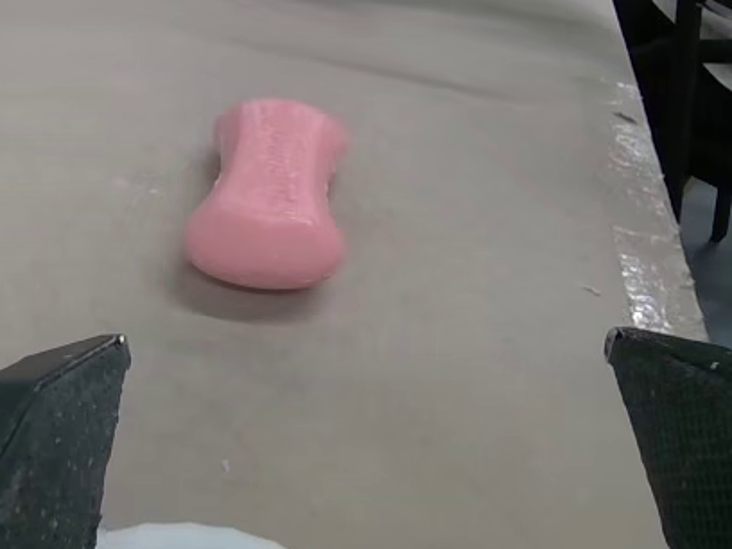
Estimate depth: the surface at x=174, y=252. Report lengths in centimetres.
23.8 cm
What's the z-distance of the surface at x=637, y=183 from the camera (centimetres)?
33.1 cm
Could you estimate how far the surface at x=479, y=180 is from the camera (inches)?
12.1 in
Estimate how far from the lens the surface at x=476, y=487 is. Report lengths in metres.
0.186 m
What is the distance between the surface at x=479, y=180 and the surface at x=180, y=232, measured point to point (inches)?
5.2 in
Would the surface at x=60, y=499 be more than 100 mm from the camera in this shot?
no
